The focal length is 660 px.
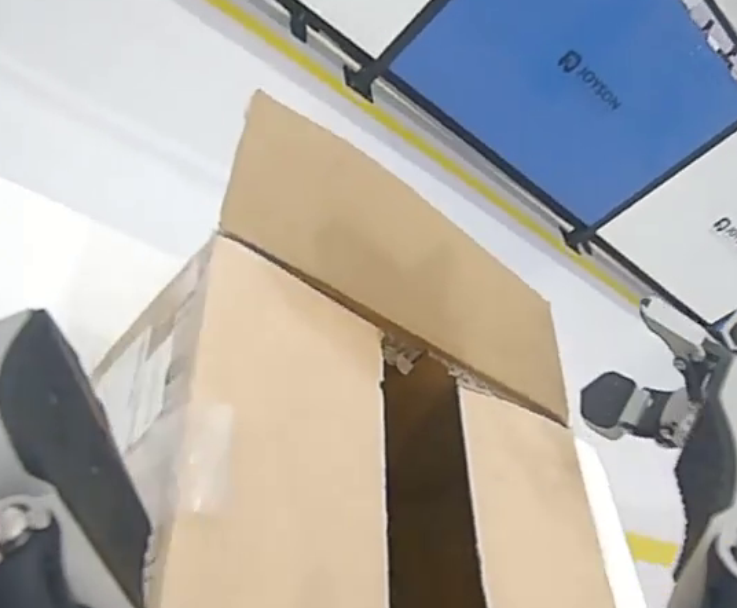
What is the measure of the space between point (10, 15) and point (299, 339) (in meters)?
1.622

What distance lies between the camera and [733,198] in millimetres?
3396

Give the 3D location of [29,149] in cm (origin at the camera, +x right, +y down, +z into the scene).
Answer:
(-70.2, -32.2, 137.8)

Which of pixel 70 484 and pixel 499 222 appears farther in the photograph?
pixel 499 222

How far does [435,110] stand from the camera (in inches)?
114.10

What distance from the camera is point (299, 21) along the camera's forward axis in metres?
2.525

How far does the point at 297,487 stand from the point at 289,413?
3.7 centimetres

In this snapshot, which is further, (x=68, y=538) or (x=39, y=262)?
(x=39, y=262)

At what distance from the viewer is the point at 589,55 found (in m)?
2.763

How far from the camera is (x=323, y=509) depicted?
0.276 metres

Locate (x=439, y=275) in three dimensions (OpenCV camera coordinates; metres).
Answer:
(0.050, -0.020, 0.457)

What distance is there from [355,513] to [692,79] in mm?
3182

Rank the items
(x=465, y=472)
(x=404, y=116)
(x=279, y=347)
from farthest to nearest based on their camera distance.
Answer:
(x=404, y=116)
(x=465, y=472)
(x=279, y=347)

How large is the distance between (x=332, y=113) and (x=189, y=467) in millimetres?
2310

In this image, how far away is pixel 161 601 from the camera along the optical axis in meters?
0.218

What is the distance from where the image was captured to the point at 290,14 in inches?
98.70

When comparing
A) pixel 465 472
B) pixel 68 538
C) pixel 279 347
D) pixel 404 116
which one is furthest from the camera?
pixel 404 116

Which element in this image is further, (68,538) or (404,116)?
(404,116)

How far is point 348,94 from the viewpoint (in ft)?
8.576

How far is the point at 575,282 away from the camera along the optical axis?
3278 millimetres

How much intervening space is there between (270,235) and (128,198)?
4.134ft

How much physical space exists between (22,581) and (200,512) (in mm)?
180

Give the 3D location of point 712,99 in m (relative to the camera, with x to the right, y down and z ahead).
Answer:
(1.585, -0.943, 2.992)
